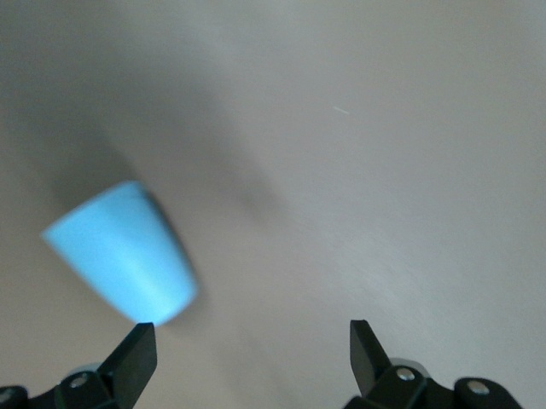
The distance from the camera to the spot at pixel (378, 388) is 98 mm.
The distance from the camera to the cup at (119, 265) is 249 mm.
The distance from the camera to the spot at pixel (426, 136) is 296 mm.
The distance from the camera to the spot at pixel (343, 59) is 286 mm.
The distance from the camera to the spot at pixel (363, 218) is 305 mm.
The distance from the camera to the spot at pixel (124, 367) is 118 mm.
